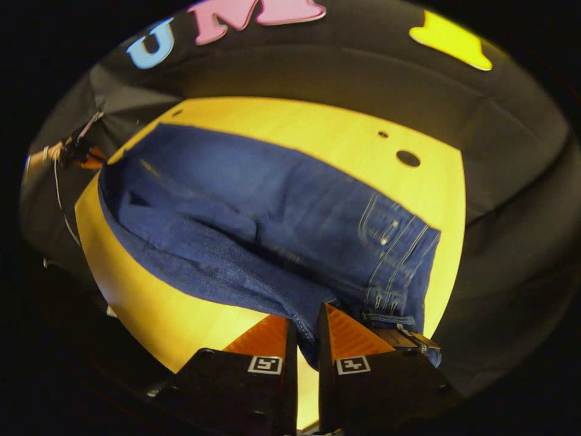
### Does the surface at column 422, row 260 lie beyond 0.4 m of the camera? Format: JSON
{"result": false}

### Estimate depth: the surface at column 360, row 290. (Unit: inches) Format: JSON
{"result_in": 8.0}

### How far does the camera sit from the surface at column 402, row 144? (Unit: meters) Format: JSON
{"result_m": 0.355}

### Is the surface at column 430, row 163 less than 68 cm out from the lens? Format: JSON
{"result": true}

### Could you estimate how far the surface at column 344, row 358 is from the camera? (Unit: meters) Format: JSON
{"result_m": 0.058}

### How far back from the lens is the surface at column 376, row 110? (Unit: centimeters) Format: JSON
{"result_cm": 37.8}

